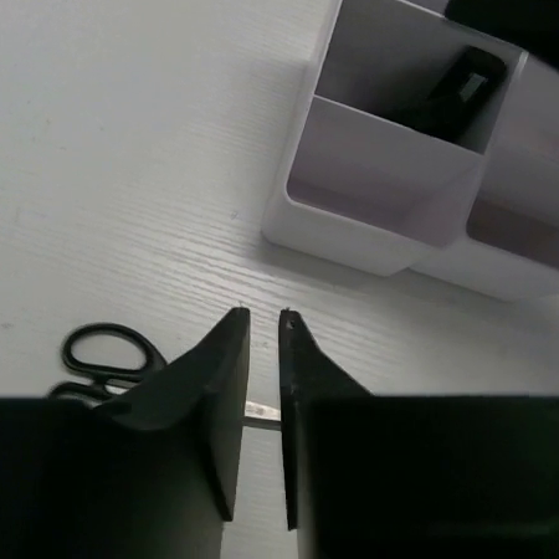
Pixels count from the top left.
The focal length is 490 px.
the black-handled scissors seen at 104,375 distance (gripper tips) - 6.0 inches
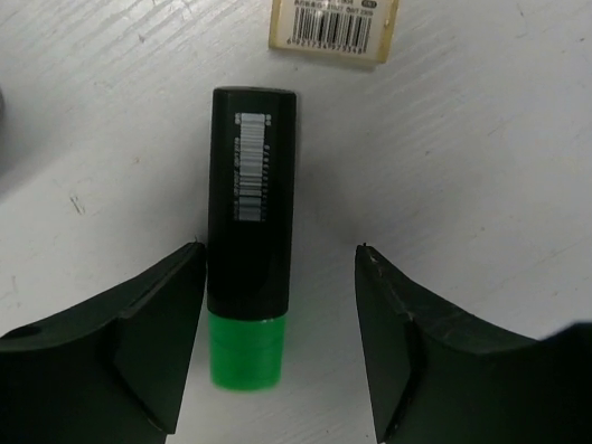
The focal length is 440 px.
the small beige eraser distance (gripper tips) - 3.1 inches
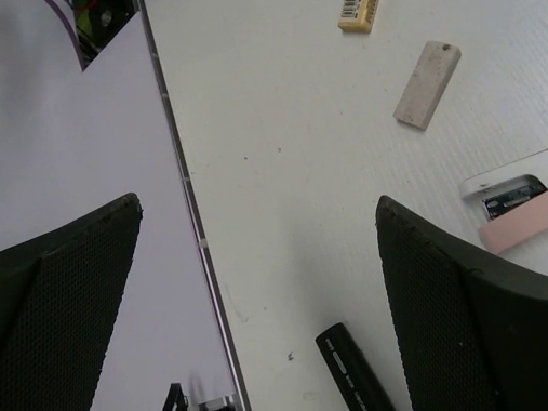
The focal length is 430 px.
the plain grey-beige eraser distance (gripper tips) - 6.6 inches
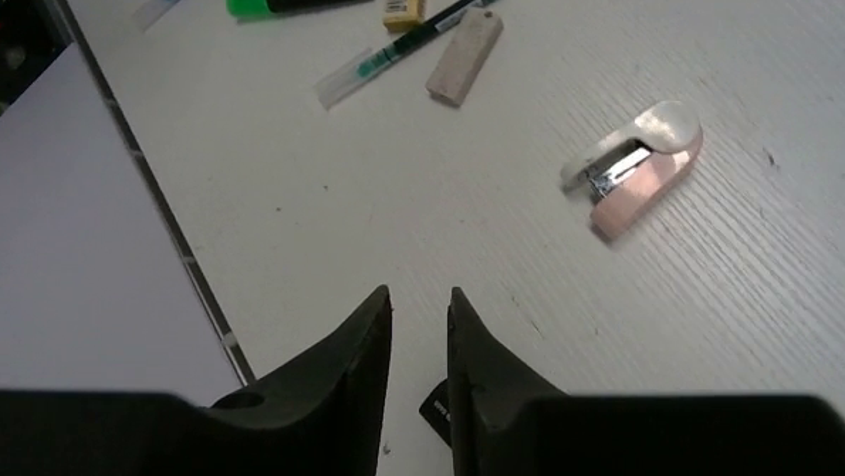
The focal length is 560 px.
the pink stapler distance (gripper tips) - 6.2 inches
